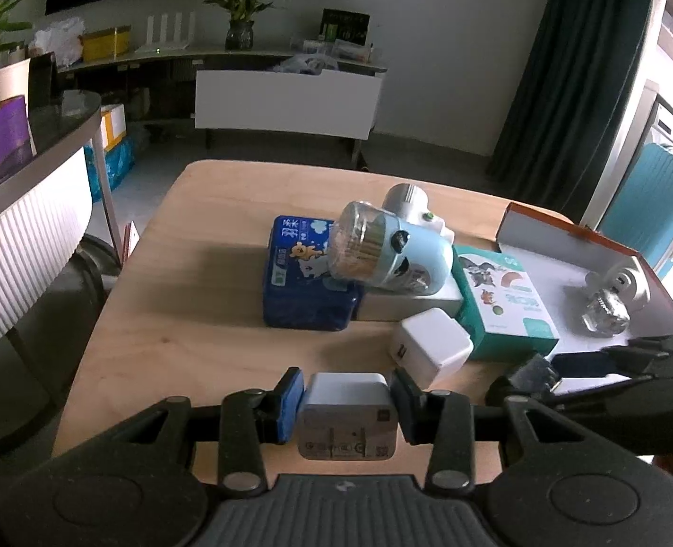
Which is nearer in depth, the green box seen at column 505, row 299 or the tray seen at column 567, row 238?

the green box

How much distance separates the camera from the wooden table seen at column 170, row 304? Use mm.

218 mm

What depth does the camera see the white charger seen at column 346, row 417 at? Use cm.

11 cm

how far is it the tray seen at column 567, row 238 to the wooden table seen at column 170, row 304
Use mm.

393 mm

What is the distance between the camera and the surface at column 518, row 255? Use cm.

34 cm

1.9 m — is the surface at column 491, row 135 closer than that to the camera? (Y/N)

Y

